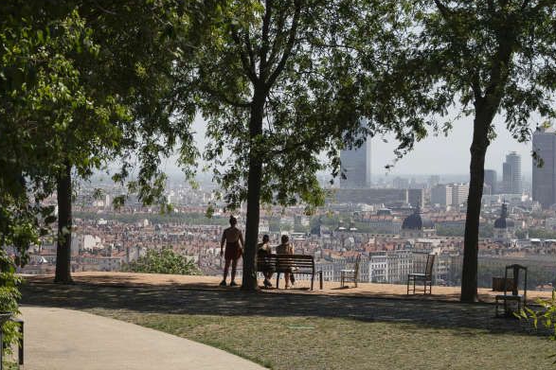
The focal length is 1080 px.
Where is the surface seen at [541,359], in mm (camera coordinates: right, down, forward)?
(3576, 2368, 14808)

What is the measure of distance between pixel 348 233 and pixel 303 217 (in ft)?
24.9

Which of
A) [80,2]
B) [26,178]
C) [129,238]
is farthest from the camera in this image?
[129,238]

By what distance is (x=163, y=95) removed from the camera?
23.0 metres

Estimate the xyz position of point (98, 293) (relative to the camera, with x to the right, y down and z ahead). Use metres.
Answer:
(-4.05, 2.46, 24.37)

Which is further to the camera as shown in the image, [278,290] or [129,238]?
[129,238]

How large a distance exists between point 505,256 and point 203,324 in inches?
654

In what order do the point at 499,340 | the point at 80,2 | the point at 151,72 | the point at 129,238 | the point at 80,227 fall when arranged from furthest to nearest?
the point at 129,238 > the point at 80,227 > the point at 499,340 > the point at 151,72 > the point at 80,2

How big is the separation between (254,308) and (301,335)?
4.57 meters

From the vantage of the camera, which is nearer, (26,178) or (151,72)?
(26,178)

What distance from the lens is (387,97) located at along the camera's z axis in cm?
2579

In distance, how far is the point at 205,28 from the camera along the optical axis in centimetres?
754

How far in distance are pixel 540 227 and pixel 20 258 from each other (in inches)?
1520

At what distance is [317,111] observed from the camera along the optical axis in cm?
2719

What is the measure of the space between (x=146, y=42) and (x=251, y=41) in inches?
777

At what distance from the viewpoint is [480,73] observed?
24.6m

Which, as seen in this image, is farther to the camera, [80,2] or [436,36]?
[436,36]

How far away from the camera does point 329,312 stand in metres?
21.1

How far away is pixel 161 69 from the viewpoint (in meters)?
11.0

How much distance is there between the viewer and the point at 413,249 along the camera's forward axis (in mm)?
34120

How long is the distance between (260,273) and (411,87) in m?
8.03

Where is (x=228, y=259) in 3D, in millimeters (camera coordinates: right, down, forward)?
(-1315, 1990, 28733)

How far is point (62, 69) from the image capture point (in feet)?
25.5
